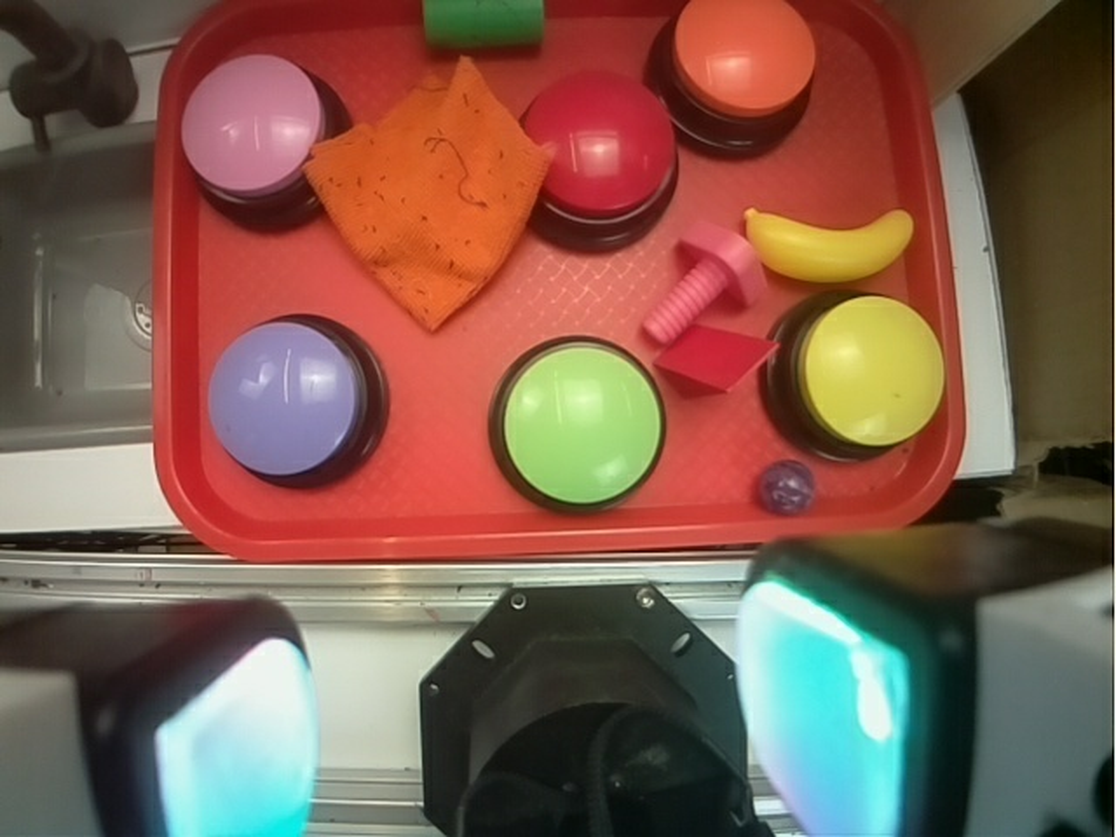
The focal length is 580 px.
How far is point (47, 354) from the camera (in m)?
0.287
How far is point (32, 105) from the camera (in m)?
0.271
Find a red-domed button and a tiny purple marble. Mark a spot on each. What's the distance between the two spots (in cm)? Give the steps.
Red-domed button: at (600, 145), depth ≈ 25.6 cm
Tiny purple marble: at (787, 487), depth ≈ 27.5 cm
Offset across the image ≈ 18.2 cm
Depth offset = 27.5 - 25.6 = 1.9 cm
Straight-line distance = sqrt(offset across the image^2 + depth offset^2) = sqrt(18.2^2 + 1.9^2) = 18.3 cm
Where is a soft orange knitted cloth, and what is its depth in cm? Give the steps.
Location: (435, 187)
Opposite edges: (354, 255), (517, 120)
Apparent size = sqrt((517 - 354)^2 + (255 - 120)^2) = 212 px
Actual size ≈ 10.0 cm
Distance from the camera = focal length * actual size / apparent size = 580 * 10.0 / 212 = 27.4 cm
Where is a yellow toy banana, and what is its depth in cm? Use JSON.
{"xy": [832, 244], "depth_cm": 27.7}
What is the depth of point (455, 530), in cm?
28.0
